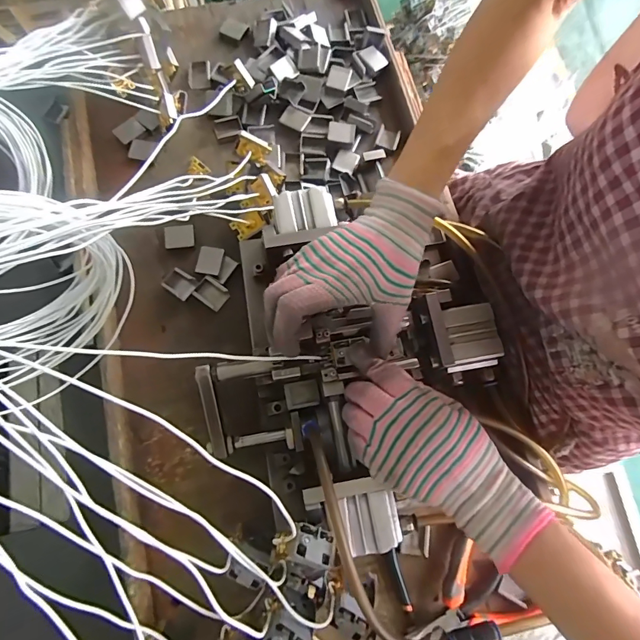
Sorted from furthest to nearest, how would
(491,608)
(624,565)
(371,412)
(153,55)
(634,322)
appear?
(624,565) → (153,55) → (491,608) → (371,412) → (634,322)

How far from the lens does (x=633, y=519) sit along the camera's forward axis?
1163 mm

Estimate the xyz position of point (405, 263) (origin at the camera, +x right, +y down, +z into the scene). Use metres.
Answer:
(0.067, -0.045, 0.311)

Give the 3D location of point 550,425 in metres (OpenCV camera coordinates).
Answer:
(0.221, 0.102, 0.384)

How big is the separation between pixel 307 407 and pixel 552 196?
0.285 metres

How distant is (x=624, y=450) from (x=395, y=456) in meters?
0.224

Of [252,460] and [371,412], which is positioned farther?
[252,460]

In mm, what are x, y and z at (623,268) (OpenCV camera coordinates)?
(177, -30, 233)

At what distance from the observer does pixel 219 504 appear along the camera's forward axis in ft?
1.251

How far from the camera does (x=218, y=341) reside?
429mm

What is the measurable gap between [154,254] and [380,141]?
0.302m

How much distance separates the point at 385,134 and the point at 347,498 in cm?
41.3

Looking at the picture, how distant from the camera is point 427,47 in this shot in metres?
1.001

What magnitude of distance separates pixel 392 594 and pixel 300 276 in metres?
0.312

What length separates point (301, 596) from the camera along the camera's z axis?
1.073ft

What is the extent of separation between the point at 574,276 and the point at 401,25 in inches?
50.07

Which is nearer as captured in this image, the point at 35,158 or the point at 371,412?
the point at 371,412

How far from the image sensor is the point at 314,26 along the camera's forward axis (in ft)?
1.663

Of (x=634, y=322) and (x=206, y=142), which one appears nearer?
(x=634, y=322)

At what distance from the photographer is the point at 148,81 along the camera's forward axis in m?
0.462

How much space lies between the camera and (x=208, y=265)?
1.396ft

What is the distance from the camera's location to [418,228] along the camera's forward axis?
1.021ft

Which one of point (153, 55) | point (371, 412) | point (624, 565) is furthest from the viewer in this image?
point (624, 565)
